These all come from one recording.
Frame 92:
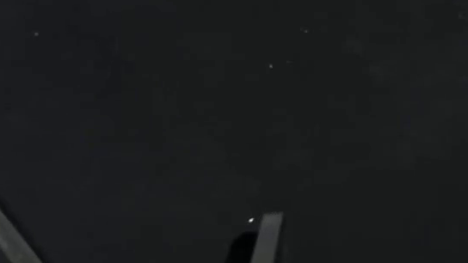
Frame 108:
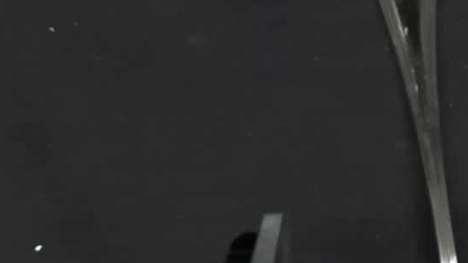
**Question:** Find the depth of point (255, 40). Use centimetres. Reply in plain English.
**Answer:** I'd estimate 18.9 cm.

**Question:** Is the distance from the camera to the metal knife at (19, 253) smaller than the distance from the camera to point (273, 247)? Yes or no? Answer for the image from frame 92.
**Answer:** no

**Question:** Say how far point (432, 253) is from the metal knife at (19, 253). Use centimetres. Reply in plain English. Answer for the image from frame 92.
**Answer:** Just about 20.3 cm.

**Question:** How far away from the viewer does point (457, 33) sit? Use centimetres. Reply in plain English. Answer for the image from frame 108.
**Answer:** Maybe 17.7 cm.

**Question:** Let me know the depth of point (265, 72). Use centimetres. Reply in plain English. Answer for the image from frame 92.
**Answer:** That's 25.9 cm.

